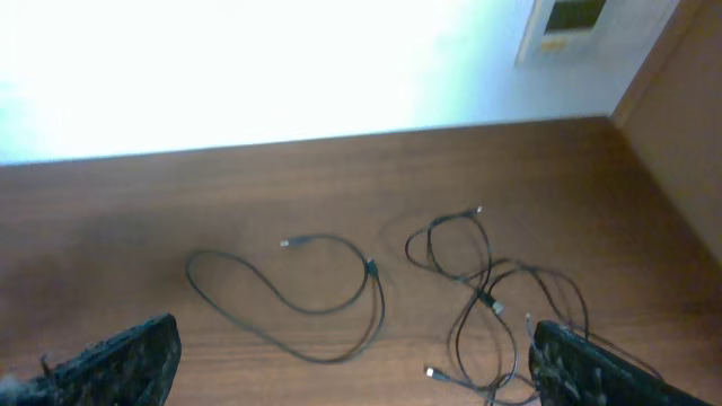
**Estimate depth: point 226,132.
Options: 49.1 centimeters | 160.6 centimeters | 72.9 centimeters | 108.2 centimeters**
72.9 centimeters

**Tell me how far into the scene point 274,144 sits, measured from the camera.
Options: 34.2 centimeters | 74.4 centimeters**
74.4 centimeters

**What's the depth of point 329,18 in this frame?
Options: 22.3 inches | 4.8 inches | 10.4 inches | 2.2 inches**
22.3 inches

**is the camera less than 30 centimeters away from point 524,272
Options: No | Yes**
No

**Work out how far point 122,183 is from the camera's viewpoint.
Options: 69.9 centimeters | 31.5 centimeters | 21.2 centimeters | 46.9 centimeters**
69.9 centimeters

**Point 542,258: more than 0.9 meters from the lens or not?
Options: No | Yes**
No

